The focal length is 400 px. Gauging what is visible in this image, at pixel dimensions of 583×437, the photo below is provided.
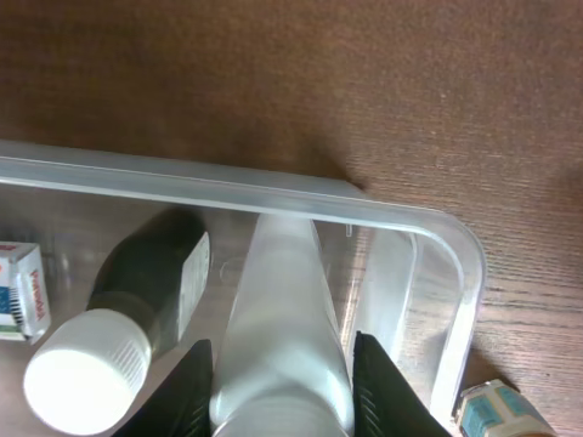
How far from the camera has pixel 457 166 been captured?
21.0cm

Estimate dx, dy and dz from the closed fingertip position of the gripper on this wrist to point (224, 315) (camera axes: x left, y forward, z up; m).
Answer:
(0.033, 0.132, -0.021)

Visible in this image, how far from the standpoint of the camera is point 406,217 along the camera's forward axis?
113mm

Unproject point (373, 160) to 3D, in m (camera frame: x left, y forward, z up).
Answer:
(-0.042, 0.207, 0.030)

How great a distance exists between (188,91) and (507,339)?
227 millimetres

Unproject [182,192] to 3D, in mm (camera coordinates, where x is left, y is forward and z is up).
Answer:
(30, 107, 7)

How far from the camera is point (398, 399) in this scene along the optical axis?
0.218 feet

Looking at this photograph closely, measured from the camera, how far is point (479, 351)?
24.2cm

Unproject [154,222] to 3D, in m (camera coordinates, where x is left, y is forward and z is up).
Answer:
(0.064, 0.181, -0.002)

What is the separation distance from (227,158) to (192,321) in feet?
0.321

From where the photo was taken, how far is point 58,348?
0.326ft

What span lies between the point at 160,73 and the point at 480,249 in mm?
160

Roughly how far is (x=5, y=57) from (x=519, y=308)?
0.305 metres

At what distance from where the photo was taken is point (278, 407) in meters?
0.071

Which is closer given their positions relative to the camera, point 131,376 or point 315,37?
point 131,376

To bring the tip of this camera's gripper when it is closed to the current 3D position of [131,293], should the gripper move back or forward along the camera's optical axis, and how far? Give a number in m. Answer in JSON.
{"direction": "forward", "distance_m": 0.035}

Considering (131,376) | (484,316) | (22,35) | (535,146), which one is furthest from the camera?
(484,316)

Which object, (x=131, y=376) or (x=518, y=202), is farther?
(x=518, y=202)

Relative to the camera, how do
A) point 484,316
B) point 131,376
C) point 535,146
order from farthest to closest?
point 484,316 > point 535,146 > point 131,376

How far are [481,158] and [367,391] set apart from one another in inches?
6.74

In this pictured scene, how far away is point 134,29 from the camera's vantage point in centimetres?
18.3

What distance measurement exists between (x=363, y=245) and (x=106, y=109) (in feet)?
0.499

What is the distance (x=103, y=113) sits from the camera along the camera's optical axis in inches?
7.60

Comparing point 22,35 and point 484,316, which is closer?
point 22,35

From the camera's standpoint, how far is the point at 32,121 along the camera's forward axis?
0.630 ft

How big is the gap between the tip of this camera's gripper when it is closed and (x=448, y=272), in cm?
6.4

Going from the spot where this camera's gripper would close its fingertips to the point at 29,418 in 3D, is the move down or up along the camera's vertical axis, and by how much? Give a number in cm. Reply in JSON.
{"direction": "down", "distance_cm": 9.6}
